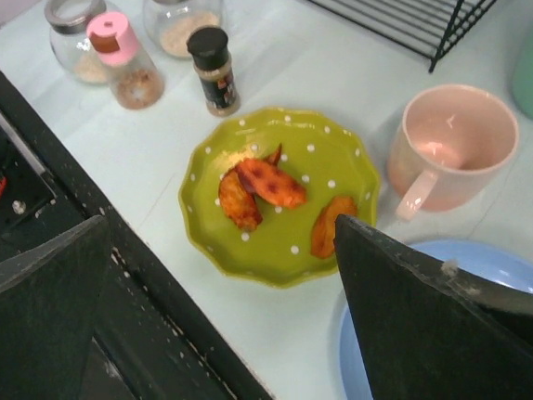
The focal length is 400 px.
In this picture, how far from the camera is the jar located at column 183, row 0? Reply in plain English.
From the viewpoint of this photo, the jar located at column 183, row 0 is 44.4 centimeters away.
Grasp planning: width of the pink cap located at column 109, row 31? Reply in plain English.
For the pink cap located at column 109, row 31, the width is 4.5 centimeters.
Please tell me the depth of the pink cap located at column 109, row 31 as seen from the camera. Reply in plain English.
The pink cap located at column 109, row 31 appears at a camera distance of 41.5 centimeters.
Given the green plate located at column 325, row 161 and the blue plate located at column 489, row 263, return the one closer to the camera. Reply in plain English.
Weighing the green plate located at column 325, row 161 against the blue plate located at column 489, row 263 for camera distance, the nearer is the blue plate.
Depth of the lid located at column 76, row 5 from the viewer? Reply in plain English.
The lid located at column 76, row 5 lies at roughly 45.1 centimeters from the camera.
